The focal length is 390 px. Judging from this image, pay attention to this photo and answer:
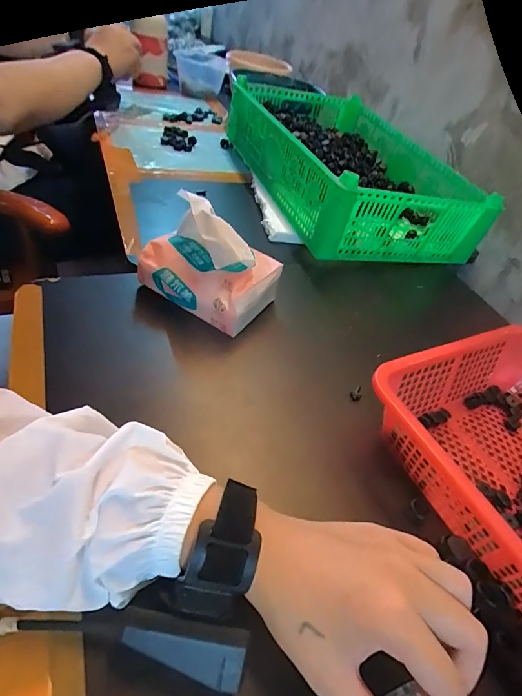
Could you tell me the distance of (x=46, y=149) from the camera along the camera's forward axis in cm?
75.0

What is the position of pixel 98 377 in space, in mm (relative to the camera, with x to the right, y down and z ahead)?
(-212, 39, 506)

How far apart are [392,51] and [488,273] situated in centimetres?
53.4

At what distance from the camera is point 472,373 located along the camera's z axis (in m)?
0.395

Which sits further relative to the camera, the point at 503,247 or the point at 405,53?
the point at 405,53

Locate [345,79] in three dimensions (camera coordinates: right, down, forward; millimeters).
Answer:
(209, -667, 980)

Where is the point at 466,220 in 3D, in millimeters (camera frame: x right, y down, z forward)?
(306, -190, 587)

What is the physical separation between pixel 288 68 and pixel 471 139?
0.715 m

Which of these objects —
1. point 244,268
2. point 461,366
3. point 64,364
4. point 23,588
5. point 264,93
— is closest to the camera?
point 23,588

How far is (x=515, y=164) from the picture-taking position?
0.624 metres

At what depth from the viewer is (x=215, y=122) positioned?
0.953 meters

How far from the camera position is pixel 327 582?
0.205 m

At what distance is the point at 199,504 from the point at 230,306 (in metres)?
0.219

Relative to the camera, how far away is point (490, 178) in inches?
25.92

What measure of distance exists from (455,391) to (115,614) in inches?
13.65

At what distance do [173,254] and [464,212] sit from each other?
0.432 metres

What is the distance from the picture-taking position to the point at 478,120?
67.6 centimetres

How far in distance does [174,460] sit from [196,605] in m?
0.083

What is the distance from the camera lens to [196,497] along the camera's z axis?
0.233 meters

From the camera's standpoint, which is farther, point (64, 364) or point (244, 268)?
point (64, 364)

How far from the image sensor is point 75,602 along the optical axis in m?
0.207

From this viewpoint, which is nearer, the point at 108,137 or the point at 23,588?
the point at 23,588

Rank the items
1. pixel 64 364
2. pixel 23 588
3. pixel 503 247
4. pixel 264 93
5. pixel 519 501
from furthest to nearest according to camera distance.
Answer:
pixel 264 93 → pixel 503 247 → pixel 64 364 → pixel 519 501 → pixel 23 588
